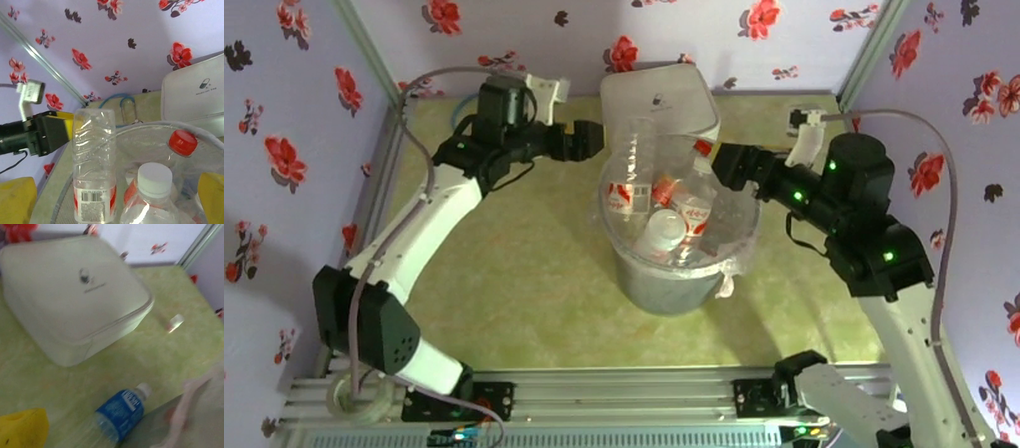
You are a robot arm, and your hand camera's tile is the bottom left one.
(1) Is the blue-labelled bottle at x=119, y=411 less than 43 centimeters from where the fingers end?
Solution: Yes.
